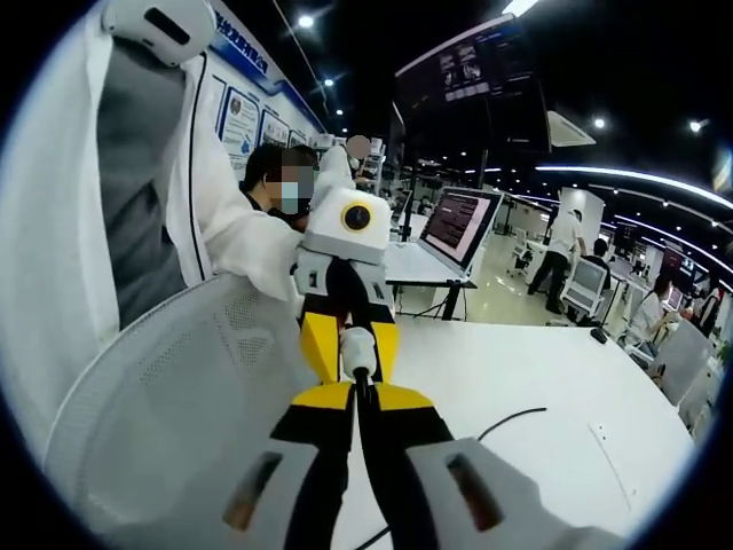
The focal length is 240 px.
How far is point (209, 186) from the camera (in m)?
0.262
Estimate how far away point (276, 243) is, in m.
0.275
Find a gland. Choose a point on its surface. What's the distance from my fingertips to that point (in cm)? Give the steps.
Where the fingertips would meet: at (374, 386), depth ≈ 12.5 cm
Gland: at (357, 343), depth ≈ 14.1 cm
Ahead = object depth - fingertip depth = 14.1 - 12.5 = 1.6 cm
Right of the fingertips ≈ -1.0 cm
Down from the fingertips ≈ -2.1 cm
Straight-line distance = √(ahead² + right² + down²) = √(1.6² + (-1.0)² + (-2.1)²) = 2.8 cm
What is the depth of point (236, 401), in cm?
22.2
